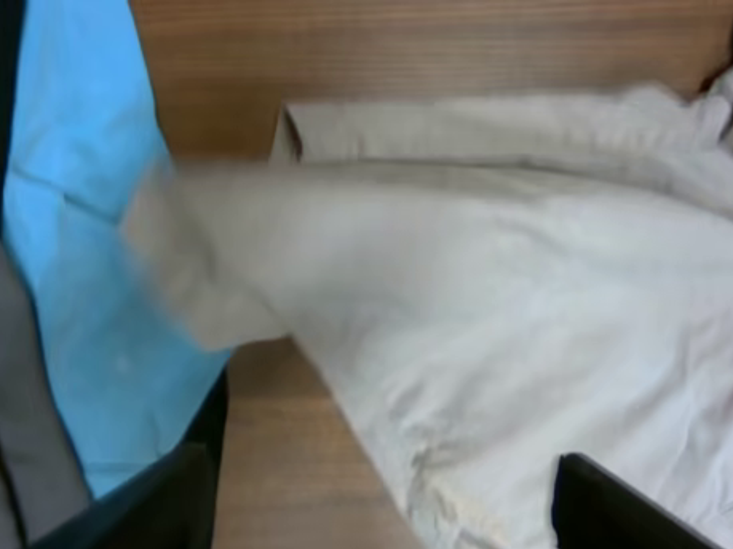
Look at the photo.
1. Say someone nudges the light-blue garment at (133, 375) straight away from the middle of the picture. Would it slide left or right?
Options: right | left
left
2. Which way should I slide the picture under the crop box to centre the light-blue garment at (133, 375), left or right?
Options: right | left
right
